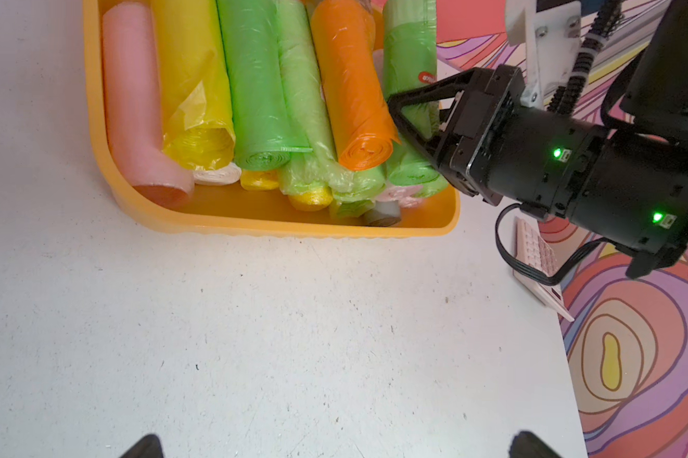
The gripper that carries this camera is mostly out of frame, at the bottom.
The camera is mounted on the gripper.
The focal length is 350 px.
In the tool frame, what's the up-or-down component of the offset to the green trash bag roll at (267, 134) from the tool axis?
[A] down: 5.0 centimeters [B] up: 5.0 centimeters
B
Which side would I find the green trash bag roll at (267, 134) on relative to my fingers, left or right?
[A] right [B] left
B
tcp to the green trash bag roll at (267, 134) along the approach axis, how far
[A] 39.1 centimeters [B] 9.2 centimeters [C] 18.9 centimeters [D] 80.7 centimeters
C
